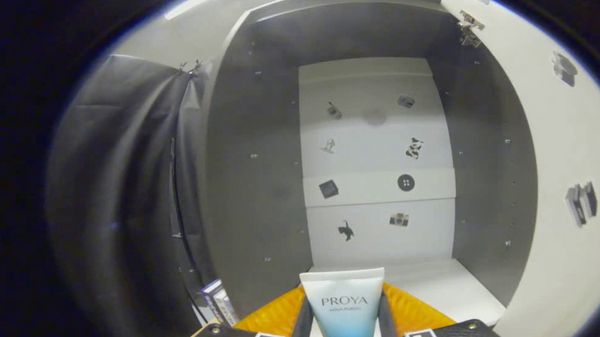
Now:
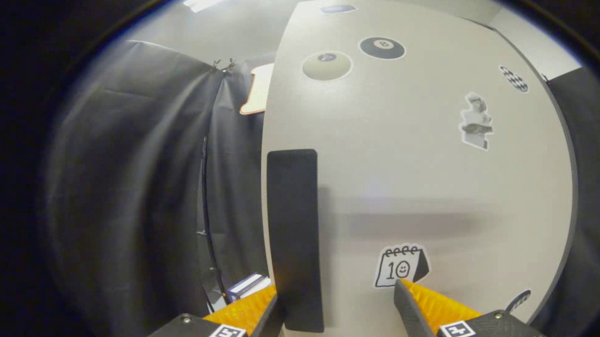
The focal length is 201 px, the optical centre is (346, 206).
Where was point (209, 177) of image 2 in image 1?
[179, 179]
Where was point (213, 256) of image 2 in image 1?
[191, 258]
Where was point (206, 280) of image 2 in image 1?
[188, 283]
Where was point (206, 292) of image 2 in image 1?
[190, 294]
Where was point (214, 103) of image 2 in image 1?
[180, 105]
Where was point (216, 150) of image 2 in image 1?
[184, 152]
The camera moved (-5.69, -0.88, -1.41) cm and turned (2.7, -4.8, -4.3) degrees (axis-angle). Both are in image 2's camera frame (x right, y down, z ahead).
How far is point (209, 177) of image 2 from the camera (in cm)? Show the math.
Match in image 1: (179, 179)
Lens distortion: too large to triangulate
Estimated depth ≈ 68.5 cm
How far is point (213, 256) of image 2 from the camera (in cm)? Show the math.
Match in image 1: (191, 258)
Lens distortion: too large to triangulate
Estimated depth ≈ 69.8 cm
